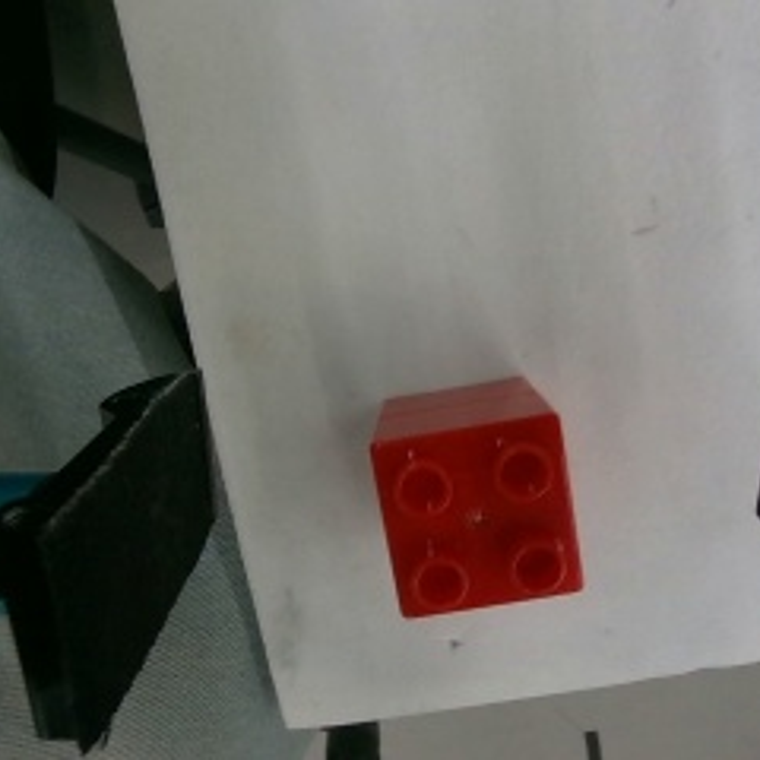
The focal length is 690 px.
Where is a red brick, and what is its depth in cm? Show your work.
Location: (473, 495)
Edge pixels: (383, 511), (567, 481)
Span in pixels = √((567 - 383)² + (511 - 481)²) = 186 px
Real span ≈ 3.0 cm
Depth = focal length × real span / span in pixels = 690 × 3.0 / 186 = 11.1 cm
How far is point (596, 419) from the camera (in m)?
0.151
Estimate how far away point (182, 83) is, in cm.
14.0
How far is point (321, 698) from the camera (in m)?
0.160
